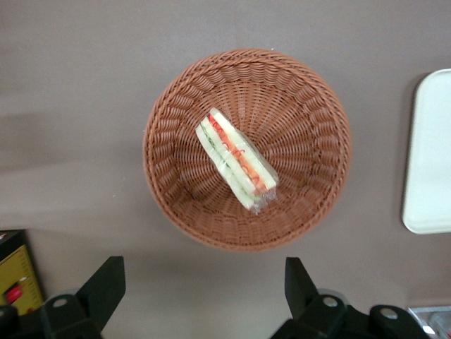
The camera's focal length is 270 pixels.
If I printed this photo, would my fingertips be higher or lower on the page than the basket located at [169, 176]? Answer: Lower.
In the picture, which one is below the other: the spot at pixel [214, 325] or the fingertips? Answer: The spot at pixel [214, 325].
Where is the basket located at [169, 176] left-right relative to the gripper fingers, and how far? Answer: Left 7.6 centimetres.
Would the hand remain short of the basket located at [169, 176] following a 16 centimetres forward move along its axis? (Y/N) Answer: Y.
